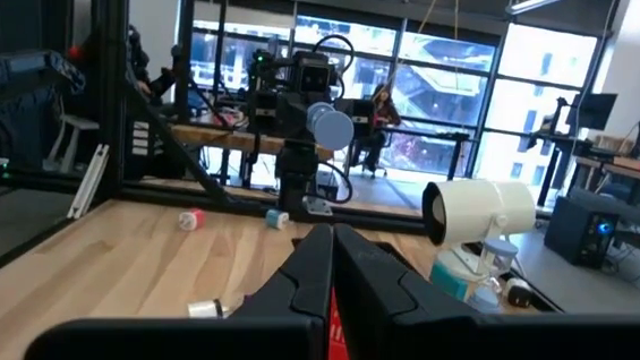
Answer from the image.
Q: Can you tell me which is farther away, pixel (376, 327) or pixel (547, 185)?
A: That would be pixel (547, 185).
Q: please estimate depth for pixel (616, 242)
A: Pixel (616, 242) sits about 3.13 metres away.
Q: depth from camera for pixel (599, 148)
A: Pixel (599, 148) sits about 3.36 metres away.
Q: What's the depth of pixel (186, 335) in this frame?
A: The camera is 0.03 metres from pixel (186, 335).
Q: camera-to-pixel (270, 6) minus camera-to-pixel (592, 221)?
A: It's 1.17 metres farther away.
